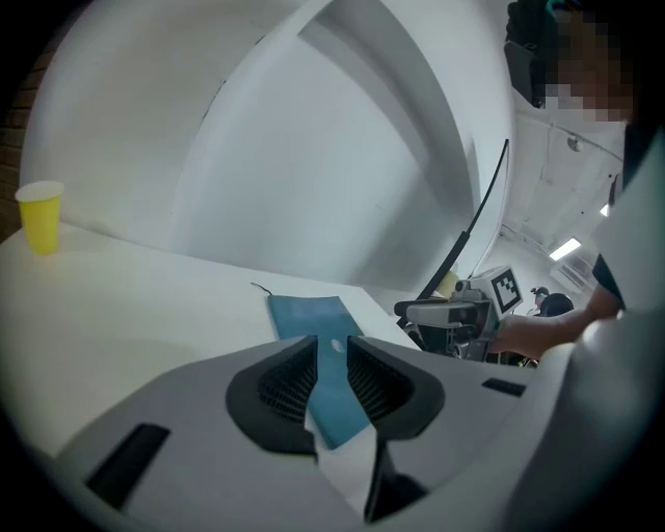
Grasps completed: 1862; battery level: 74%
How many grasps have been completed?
1862 grasps have been completed.
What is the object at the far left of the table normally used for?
Holding drinks
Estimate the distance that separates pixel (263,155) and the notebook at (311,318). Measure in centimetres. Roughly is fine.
39 cm.
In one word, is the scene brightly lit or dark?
Bright
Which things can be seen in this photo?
A yellow cup, a flat blue rectangular item, a white table, black gripper jaws, and a person holding a device with a black-and-white marker.
